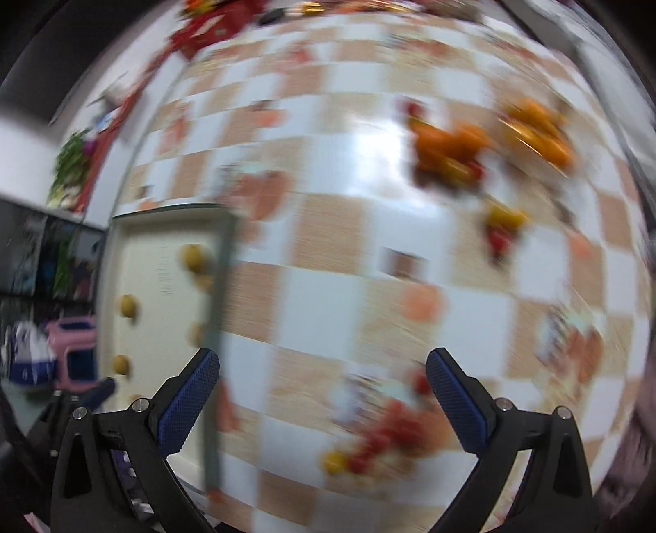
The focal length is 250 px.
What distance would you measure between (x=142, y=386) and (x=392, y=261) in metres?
0.315

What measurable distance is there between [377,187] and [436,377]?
6.10 inches

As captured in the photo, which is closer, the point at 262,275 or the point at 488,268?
the point at 488,268

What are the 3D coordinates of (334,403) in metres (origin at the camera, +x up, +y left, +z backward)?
(-0.098, -0.010, -0.182)

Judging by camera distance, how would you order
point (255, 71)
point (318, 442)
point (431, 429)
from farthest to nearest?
point (255, 71)
point (318, 442)
point (431, 429)

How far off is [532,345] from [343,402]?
0.162 meters

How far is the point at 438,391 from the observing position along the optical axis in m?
0.092

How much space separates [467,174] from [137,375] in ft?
1.336

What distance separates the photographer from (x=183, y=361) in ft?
0.722

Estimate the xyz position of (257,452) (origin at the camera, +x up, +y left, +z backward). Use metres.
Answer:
(-0.163, 0.061, -0.193)

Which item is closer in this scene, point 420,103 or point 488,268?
point 488,268

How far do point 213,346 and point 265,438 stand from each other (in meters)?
0.097

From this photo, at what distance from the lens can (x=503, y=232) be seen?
0.493 ft

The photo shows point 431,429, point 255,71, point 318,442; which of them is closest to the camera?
point 431,429

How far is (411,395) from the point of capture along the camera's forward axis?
0.552 feet

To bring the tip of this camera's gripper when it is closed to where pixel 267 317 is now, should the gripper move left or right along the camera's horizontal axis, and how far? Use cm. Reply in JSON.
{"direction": "left", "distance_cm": 4.6}

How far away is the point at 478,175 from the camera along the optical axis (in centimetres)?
16.0

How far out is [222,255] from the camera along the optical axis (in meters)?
0.201

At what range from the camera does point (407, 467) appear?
0.158m

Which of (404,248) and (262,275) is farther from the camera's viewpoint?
(262,275)

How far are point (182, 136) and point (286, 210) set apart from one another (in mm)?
229

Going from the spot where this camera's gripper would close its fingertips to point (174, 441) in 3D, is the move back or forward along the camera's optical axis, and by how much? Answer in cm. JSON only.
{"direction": "back", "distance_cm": 6.8}

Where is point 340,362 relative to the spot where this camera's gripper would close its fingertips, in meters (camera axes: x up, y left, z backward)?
(-0.027, -0.013, -0.056)

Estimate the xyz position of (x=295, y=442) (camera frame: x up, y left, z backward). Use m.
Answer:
(-0.141, 0.023, -0.186)

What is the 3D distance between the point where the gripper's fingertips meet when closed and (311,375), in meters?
0.073

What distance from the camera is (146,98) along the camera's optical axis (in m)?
0.322

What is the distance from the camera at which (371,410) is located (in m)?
0.174
